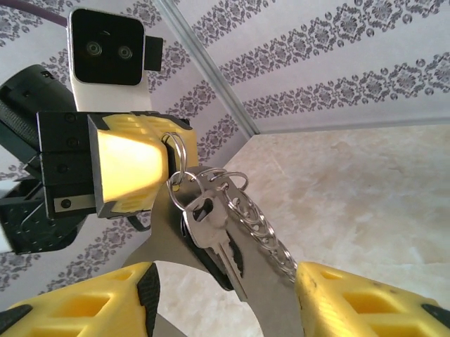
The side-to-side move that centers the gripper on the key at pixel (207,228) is 9 millimetres to the left.
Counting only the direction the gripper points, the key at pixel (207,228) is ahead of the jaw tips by 33 millimetres.
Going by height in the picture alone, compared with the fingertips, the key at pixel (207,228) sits higher.
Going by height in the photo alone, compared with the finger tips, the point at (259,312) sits lower.
